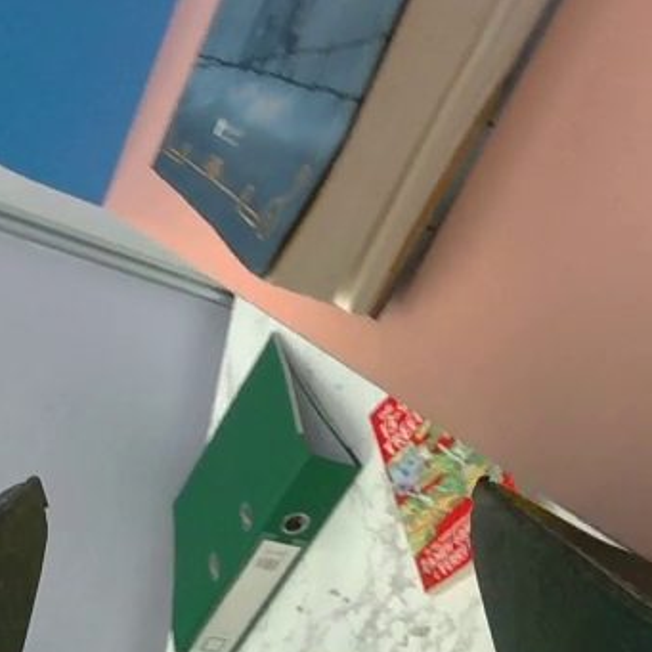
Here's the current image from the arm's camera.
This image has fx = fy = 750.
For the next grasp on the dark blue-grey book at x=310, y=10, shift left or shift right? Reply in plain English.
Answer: The side of the gripper that the dark blue-grey book at x=310, y=10 is on is the right.
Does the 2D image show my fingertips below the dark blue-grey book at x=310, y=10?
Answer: Yes.
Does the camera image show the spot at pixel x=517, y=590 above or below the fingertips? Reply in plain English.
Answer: The spot at pixel x=517, y=590 appears below the fingertips in the camera image.
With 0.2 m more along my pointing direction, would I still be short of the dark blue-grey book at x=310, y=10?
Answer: No.
